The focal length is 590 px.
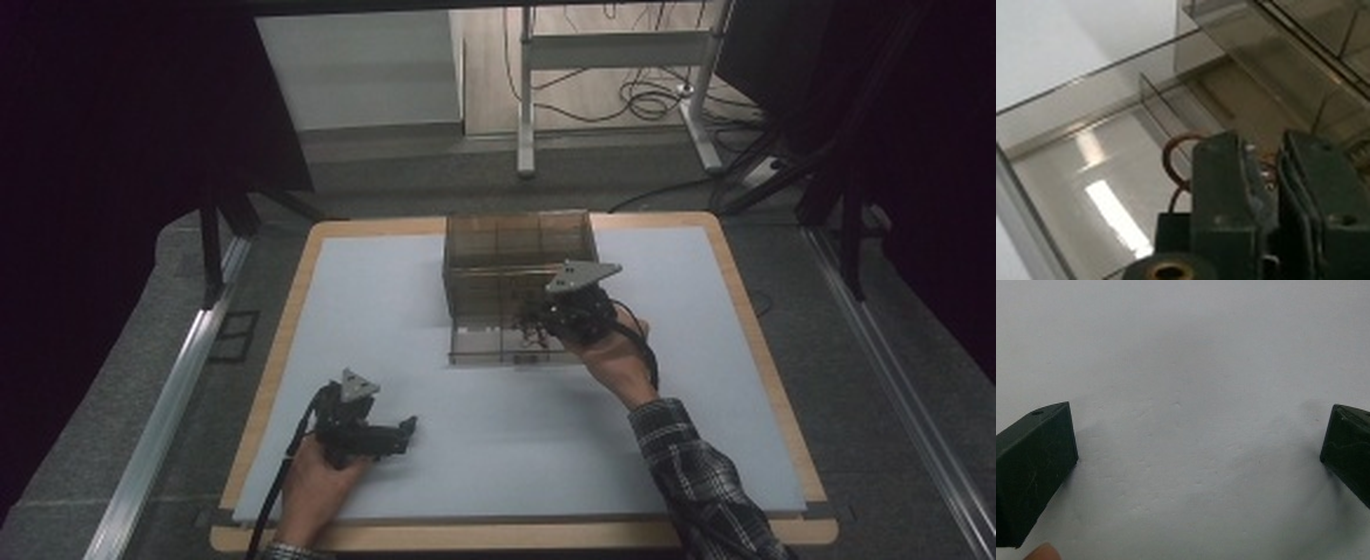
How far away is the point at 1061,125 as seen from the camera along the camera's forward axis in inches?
9.65

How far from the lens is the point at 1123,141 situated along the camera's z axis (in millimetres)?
243

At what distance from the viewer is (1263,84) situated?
0.210 metres

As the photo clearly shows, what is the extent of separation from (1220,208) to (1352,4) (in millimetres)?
100

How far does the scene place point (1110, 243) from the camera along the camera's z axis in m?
0.212

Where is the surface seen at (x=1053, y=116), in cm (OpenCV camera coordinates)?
(-5.1, -0.9, 23.6)

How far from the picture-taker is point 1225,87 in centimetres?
26.5

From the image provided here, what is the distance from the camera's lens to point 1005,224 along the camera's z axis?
0.710ft

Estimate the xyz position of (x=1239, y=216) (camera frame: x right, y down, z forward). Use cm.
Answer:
(0.8, 1.1, 8.1)

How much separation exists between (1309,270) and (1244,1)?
13.9 centimetres

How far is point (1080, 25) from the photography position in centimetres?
29.0

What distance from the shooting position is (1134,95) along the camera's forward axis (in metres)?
0.255

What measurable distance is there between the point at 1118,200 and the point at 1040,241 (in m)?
0.032

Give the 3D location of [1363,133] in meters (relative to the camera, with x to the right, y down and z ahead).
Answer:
(0.055, -0.002, 0.176)

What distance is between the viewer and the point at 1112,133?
0.245m
